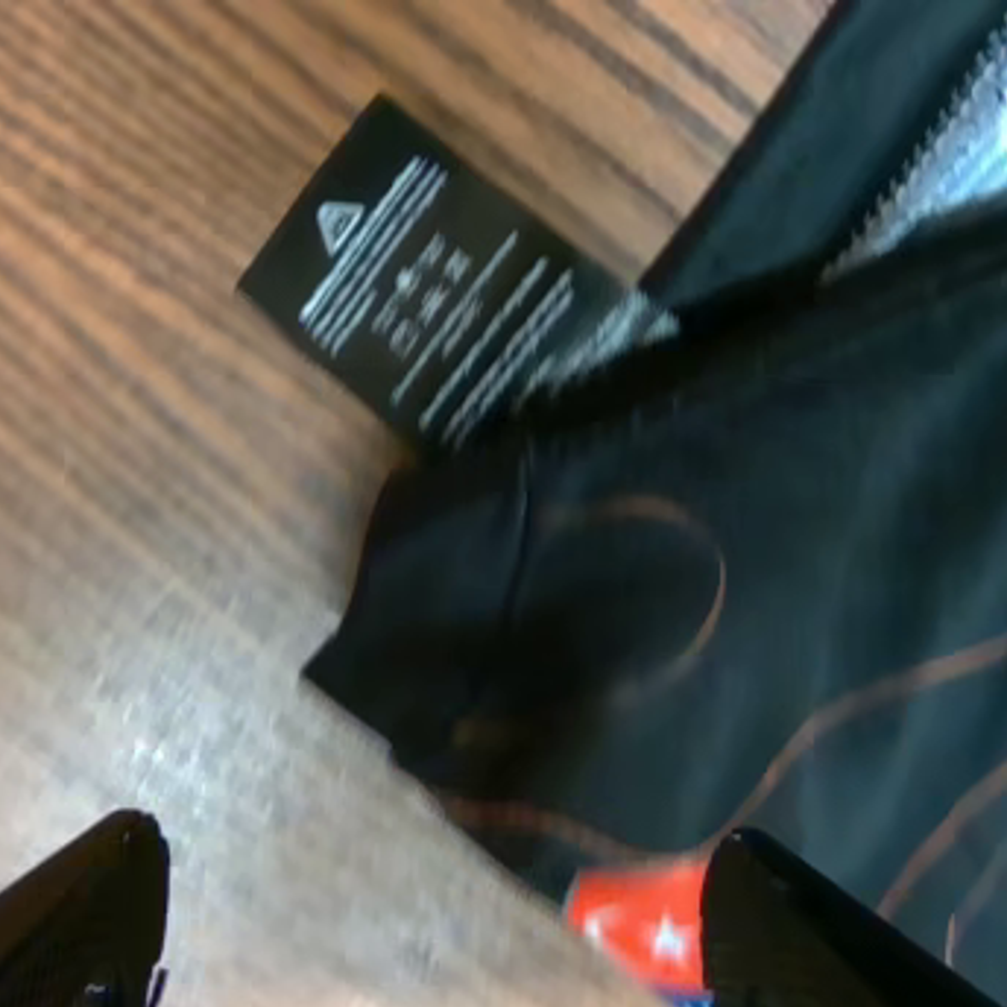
[request] Which thirds line could the black garment at column 897, row 589 reach without crossing the centre of the frame: left or right? Return JSON.
[reply] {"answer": "right"}
[request] A person stands in front of the camera, facing it. Which of their hands, right or left, is farther from the black garment at column 897, row 589? Return JSON.
[reply] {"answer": "right"}
